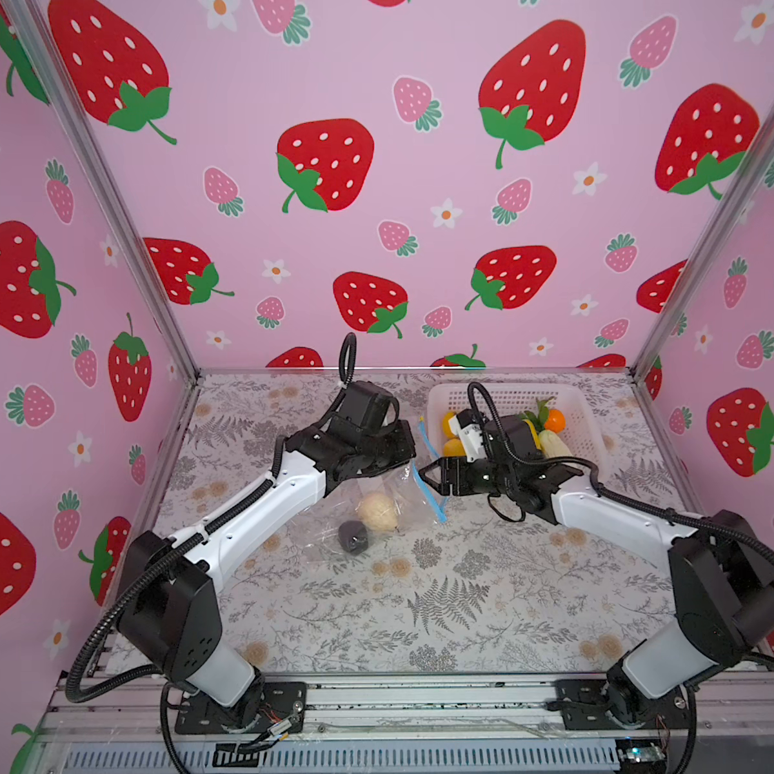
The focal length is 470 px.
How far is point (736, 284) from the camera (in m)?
0.933
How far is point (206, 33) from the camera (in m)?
0.734
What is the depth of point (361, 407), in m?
0.627
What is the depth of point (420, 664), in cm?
80.1
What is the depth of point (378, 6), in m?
0.714
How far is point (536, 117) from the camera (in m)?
0.825
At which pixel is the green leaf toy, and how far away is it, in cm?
(544, 412), 106.7 cm
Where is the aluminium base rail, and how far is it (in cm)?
(745, 722), 74.4 cm
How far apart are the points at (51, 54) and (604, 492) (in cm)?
103.9
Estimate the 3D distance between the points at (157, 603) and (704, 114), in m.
1.122
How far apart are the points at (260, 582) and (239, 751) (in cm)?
26.0
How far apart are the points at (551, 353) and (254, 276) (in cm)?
77.1
